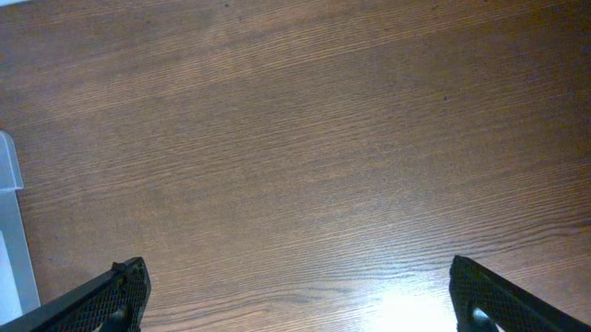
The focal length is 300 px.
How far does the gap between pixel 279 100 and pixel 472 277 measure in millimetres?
299

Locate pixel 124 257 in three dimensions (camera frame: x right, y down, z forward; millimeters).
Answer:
(-194, 107, 343)

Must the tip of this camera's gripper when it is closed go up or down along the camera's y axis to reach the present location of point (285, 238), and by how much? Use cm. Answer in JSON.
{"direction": "down", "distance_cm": 5.0}

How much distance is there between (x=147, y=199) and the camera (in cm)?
34.6

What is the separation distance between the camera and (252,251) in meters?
0.344

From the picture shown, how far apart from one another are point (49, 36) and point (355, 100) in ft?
1.224

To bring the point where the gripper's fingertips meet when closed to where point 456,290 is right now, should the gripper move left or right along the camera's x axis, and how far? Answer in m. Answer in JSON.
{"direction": "right", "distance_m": 0.049}

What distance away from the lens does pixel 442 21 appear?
35.9 centimetres

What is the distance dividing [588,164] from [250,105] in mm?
405

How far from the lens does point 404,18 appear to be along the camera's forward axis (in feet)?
1.177

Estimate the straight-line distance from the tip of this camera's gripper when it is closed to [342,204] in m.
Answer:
0.259

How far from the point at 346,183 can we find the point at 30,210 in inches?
14.51

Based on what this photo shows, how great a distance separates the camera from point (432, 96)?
35.4 centimetres

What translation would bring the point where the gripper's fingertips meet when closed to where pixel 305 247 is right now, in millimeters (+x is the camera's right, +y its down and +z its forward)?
(14, 60, 250)

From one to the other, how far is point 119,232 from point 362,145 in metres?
0.300

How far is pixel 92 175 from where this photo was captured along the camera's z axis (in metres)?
0.347

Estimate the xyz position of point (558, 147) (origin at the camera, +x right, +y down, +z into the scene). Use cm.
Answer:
(31.5, -2.1, 35.2)

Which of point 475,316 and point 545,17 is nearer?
point 475,316

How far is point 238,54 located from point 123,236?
0.251 metres

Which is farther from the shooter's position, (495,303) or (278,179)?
(278,179)

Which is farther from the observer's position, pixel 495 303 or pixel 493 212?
pixel 493 212

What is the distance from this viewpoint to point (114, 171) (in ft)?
1.141

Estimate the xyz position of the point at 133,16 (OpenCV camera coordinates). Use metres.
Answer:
(-0.192, -0.179, 0.357)

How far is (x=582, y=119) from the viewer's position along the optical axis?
0.353 metres

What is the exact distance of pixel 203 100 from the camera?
0.352m
